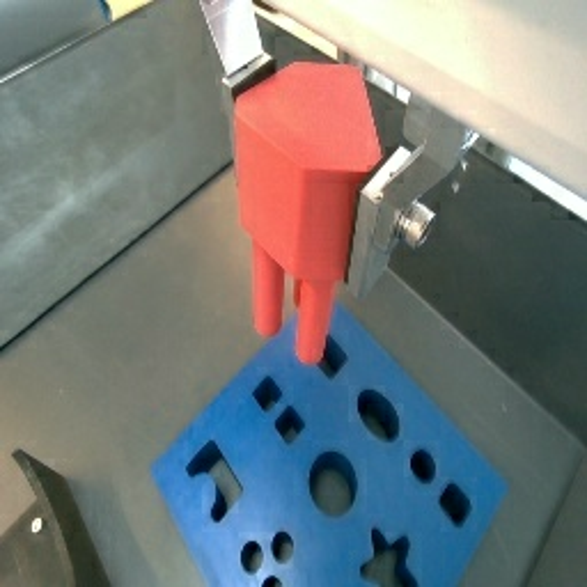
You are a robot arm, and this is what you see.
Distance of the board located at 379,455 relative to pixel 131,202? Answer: 41.2 cm.
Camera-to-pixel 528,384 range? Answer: 38.2 cm.
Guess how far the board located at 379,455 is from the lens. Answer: 32.1 cm.
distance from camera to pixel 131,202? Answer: 50.8 cm.
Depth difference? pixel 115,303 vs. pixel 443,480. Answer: 15.7 cm.
